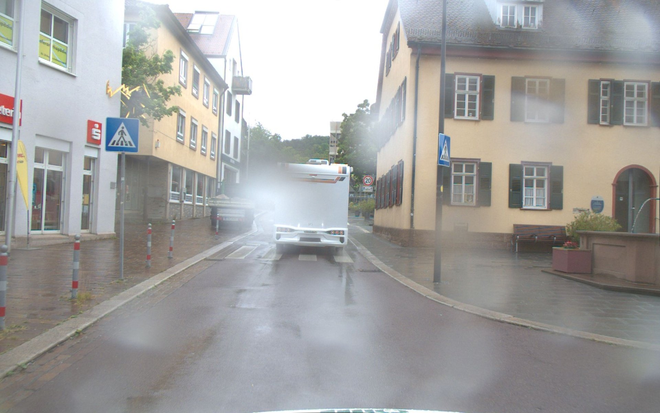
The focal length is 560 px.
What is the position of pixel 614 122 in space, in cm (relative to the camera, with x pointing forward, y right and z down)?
(2061, 1036, -286)

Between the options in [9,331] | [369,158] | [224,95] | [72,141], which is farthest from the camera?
[224,95]

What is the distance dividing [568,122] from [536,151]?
5.19ft

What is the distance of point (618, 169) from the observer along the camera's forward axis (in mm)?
20577

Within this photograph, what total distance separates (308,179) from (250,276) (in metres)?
5.34

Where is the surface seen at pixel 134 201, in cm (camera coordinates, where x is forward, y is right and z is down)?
(3010, -1087, -7)

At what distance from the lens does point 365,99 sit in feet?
125

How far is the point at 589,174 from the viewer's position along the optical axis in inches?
810

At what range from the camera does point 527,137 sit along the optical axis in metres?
20.6

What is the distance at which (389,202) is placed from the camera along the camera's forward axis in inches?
981

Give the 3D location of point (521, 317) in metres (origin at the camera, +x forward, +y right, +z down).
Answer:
(7.45, 2.50, 1.47)

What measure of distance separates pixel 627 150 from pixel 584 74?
313cm

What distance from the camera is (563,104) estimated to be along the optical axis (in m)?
20.5

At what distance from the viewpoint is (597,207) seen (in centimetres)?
2048

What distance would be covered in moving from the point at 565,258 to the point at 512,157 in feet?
27.3

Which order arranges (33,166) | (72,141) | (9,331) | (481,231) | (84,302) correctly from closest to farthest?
1. (9,331)
2. (84,302)
3. (33,166)
4. (72,141)
5. (481,231)

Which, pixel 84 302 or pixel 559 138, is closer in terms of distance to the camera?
pixel 84 302

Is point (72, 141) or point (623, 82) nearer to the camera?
point (72, 141)

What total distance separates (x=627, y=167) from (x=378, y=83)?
14.3m

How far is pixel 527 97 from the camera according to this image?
20663mm

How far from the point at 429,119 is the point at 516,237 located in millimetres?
5192

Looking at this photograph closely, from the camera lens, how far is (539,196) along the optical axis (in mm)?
20661
